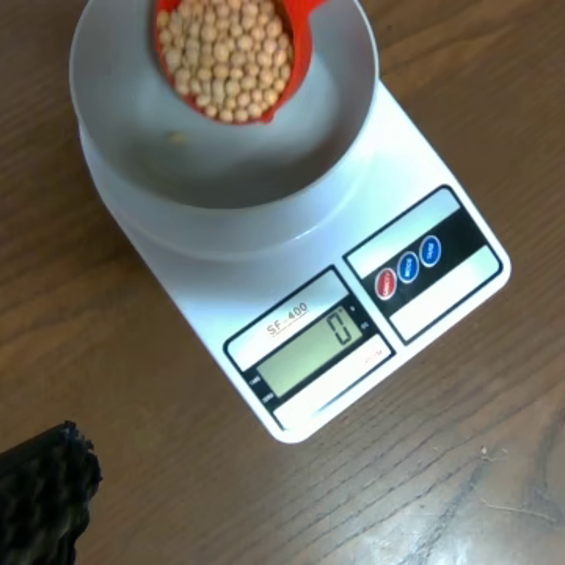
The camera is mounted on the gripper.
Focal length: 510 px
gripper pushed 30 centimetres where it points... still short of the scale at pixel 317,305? no
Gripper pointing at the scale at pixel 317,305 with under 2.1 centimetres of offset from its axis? no
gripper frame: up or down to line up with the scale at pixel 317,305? down
